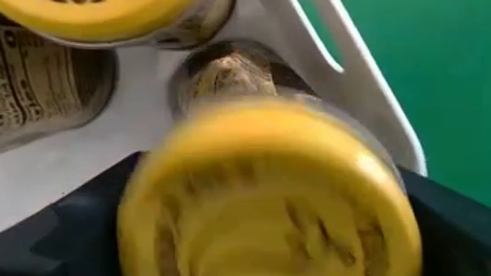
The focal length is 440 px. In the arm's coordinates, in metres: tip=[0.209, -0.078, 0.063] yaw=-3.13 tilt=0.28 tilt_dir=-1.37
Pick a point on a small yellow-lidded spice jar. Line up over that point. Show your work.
Small yellow-lidded spice jar: pixel (267, 216)
Where the gripper would land: (240, 172)
Offset right in the image ≈ 0.003 m
Offset up in the image ≈ 0.003 m
Image right, in the arm's axes = (cos(yaw), sin(yaw)) = (cos(-3.13), sin(-3.13)) = (-1.000, -0.012)
Image up, in the arm's axes = (-sin(yaw), cos(yaw)) = (0.012, -1.000)
Move = offset right × image right + offset up × image up = 0.003 × (-1.000, -0.012) + 0.003 × (0.012, -1.000) = (-0.003, -0.003) m
Goal = tip + move = (0.209, -0.078) + (-0.003, -0.003) = (0.206, -0.081) m
Distance to move = √((-0.003)² + (-0.003)²) = 0.004 m
Lined up to begin with (within 0.02 m)? 0.004 < 0.02, so yes
